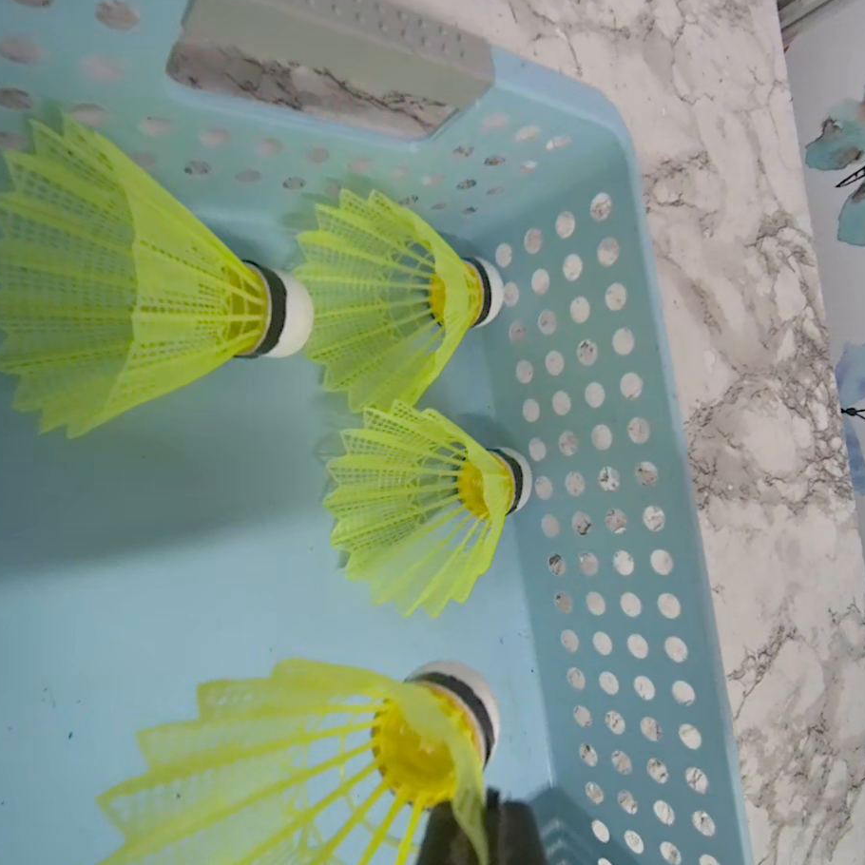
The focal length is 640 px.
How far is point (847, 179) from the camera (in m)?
0.585
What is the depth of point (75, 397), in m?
0.150
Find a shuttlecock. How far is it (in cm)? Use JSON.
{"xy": [126, 305], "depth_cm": 14.3}
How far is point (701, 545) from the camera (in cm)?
22.2
